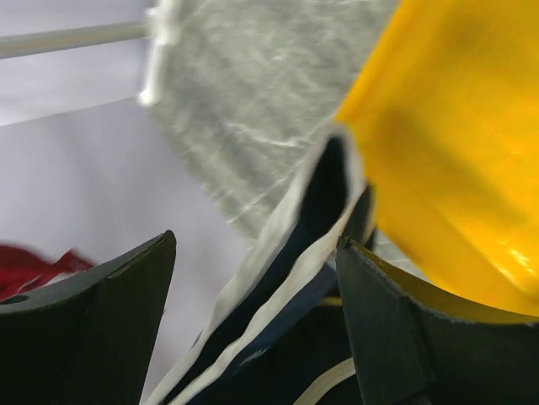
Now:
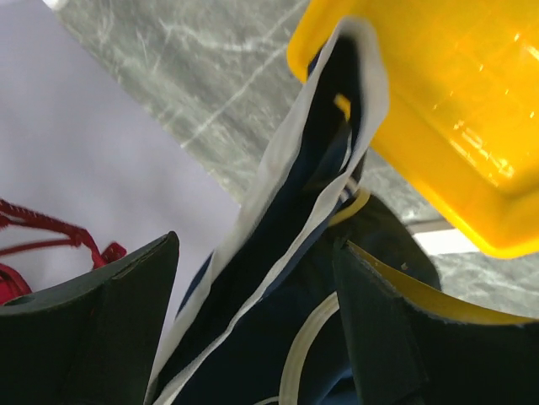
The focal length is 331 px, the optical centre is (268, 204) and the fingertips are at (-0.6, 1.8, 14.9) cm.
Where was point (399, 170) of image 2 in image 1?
[413, 259]
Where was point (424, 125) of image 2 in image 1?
[438, 218]
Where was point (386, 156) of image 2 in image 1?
[401, 247]
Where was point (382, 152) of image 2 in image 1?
[397, 242]
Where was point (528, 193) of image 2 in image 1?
out of view
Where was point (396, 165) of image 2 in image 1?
[410, 255]
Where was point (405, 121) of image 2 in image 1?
[422, 214]
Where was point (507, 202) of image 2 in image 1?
[530, 305]
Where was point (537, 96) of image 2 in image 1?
out of view
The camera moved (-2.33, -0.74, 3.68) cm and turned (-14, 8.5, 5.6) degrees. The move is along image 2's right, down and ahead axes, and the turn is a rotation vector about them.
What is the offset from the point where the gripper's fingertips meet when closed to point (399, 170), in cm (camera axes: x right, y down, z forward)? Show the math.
In image 1: (413, 259)
Lens distortion: small
Corrected for the turn = (413, 259) rotated by (14, -8.5, -5.6) degrees = (357, 166)
Parallax in x = 357 - 399 = -42 px
Pixels from centre = 357 - 268 = 89 px
Depth = (focal length · move right - pixels from centre · move ahead) / parallax = (331 · (-2.33) - 89 · 3.68) / (-42) = (-771.23 - 327.52) / (-42) = -1098.75 / (-42) = 26.2 cm
Right of the camera ≈ 10.5 cm
Down from the camera ≈ -2.8 cm
Offset = (right, down, depth) - fingertips = (10.5, -2.8, 26.2) - (-0.6, 1.8, 14.9) = (11.1, -4.6, 11.3) cm
If I closed now, would that point be between the fingertips? no
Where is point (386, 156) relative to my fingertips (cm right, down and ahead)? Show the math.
In image 1: (401, 247)
Lens distortion: small
Corrected for the turn = (401, 247) rotated by (14, -8.5, -5.6) degrees = (346, 155)
Parallax in x = 346 - 386 = -40 px
Pixels from centre = 346 - 268 = 78 px
Depth = (focal length · move right - pixels from centre · move ahead) / parallax = (331 · (-2.33) - 78 · 3.68) / (-40) = (-771.23 - 287.04) / (-40) = -1058.27 / (-40) = 26.5 cm
Right of the camera = (x - centre x) · depth / focal length = (386 - 268) · 26.5 / 331 = 9.4 cm
Down from the camera = (y - centre y) · depth / focal length = (156 - 204) · 26.5 / 331 = -3.8 cm
Offset = (right, down, depth) - fingertips = (9.4, -3.8, 26.5) - (-0.6, 1.8, 14.9) = (10.0, -5.6, 11.6) cm
If I closed now, would that point be between the fingertips? no
